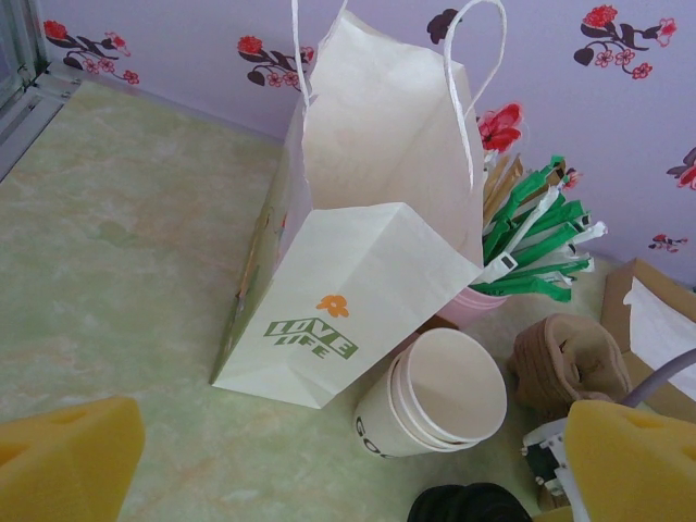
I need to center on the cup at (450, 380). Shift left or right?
right
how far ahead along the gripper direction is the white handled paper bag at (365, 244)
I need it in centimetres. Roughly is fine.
15 centimetres
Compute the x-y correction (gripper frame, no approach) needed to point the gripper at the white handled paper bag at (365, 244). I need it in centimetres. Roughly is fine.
right by 1 centimetre, down by 4 centimetres
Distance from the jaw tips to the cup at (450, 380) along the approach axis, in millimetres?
213 millimetres
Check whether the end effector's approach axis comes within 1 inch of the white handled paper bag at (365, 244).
no
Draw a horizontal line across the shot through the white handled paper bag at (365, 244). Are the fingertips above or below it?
below
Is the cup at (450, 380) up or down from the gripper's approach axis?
down
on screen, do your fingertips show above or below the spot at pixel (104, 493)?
above
